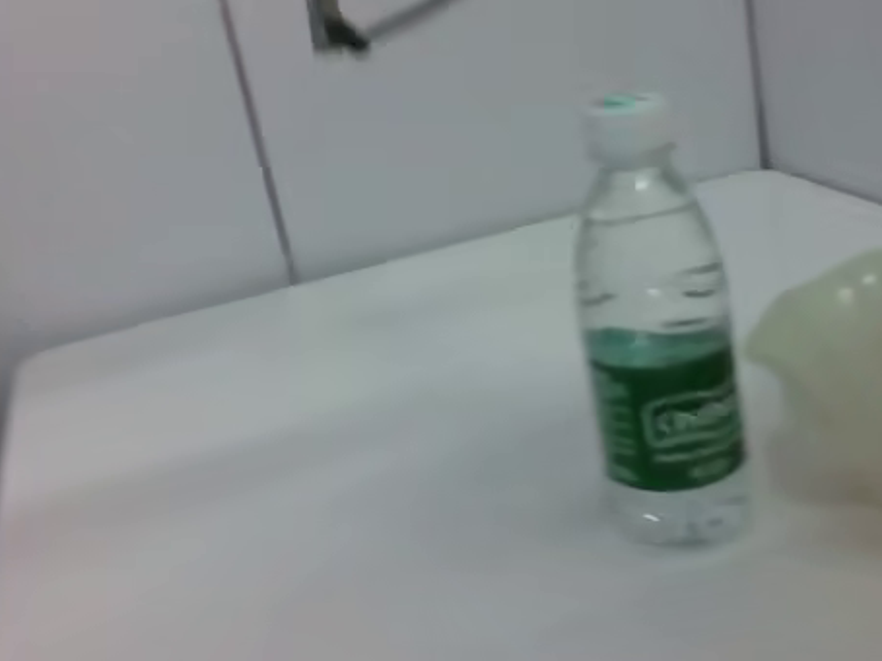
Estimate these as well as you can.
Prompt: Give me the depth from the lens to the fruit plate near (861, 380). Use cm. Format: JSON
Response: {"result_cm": 55}

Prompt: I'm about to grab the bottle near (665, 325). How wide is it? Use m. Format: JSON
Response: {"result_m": 0.06}

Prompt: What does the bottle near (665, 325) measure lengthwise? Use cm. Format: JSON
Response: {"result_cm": 18}

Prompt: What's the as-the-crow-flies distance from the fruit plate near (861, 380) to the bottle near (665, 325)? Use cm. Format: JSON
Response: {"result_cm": 15}

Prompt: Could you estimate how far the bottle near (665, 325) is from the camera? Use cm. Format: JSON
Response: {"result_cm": 44}

